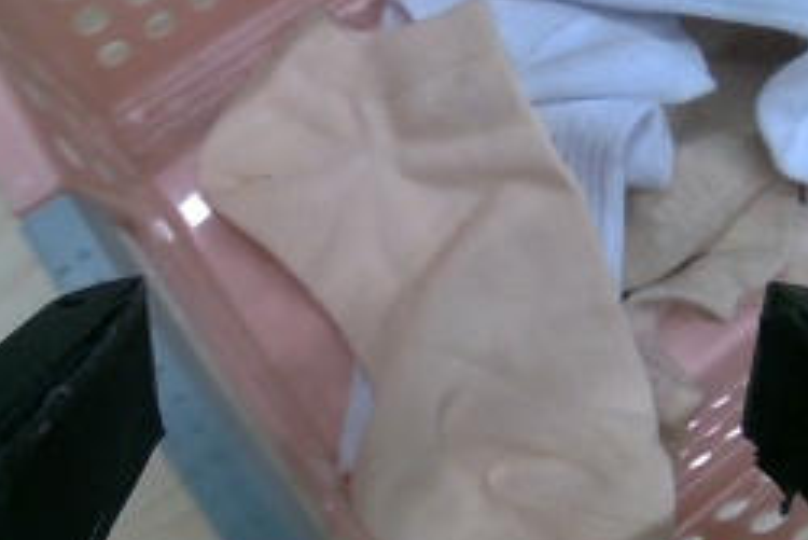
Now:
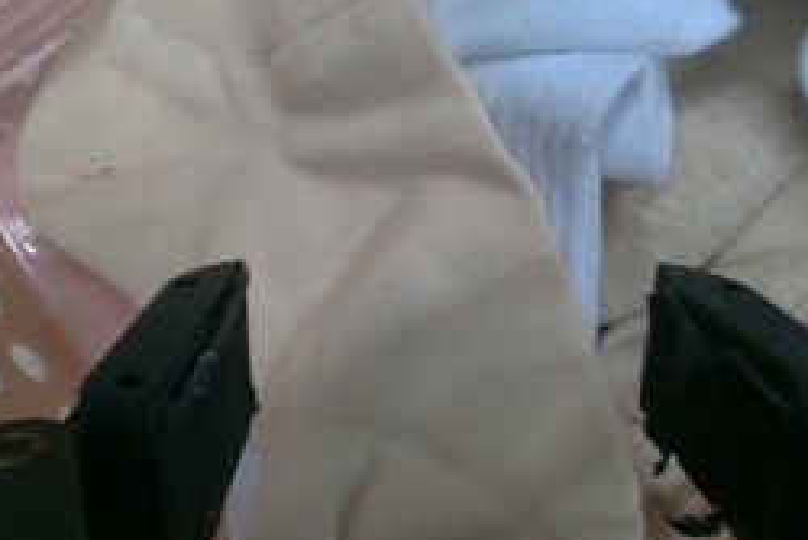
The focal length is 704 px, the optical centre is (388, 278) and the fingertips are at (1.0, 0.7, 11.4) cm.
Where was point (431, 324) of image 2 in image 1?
[505, 283]
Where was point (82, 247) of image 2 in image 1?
[248, 226]
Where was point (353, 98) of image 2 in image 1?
[455, 128]
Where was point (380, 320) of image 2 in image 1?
[468, 280]
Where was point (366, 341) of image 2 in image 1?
[458, 293]
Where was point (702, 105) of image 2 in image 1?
[693, 143]
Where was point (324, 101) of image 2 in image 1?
[433, 130]
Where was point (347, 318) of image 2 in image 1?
[443, 279]
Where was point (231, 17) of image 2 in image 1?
[364, 73]
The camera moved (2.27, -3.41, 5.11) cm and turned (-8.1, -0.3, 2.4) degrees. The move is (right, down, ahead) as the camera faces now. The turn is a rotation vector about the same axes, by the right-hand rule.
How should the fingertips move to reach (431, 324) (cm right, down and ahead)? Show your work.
In image 1: (505, 283)
Lens distortion: small
Without the rotation = (505, 283) rotated by (8.1, 0.3, -2.4) degrees = (508, 178)
Disparity in y = 178 - 324 = -146 px
Pixels from centre = 178 - 278 = -100 px
Depth = (focal length × move down - pixels from centre × move ahead) / disparity = (704 × (-3.41) - (-100) × 5.11) / (-146) = (-2400.64 - (-511)) / (-146) = -1889.64 / (-146) = 12.9 cm
Right of the camera = (x - centre x) × depth / focal length = (431 - 388) × 12.9 / 704 = 0.8 cm
Down from the camera = (y - centre y) × depth / focal length = (324 - 278) × 12.9 / 704 = 0.8 cm
From the fingertips = (right, down, depth) - fingertips = (0.8, 0.8, 12.9) - (1.0, 0.7, 11.4) = (-0.2, 0.1, 1.5) cm
Between the fingers? maybe
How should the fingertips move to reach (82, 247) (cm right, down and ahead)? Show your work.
In image 1: (248, 226)
Lens distortion: small
Without the rotation = (248, 226) rotated by (8.1, 0.3, -2.4) degrees = (245, 130)
Disparity in x = 245 - 82 = 163 px
Pixels from centre = 245 - 388 = -143 px
Depth = (focal length × move right - pixels from centre × move ahead) / disparity = (704 × 2.27 - (-143) × 5.11) / 163 = (1598.08 - (-730.73)) / 163 = 2328.81 / 163 = 14.3 cm
Right of the camera = (x - centre x) × depth / focal length = (82 - 388) × 14.3 / 704 = -6.2 cm
Down from the camera = (y - centre y) × depth / focal length = (247 - 278) × 14.3 / 704 = -0.6 cm
From the fingertips = (right, down, depth) - fingertips = (-6.2, -0.6, 14.3) - (1.0, 0.7, 11.4) = (-7.2, -1.3, 2.9) cm
Between the fingers? no
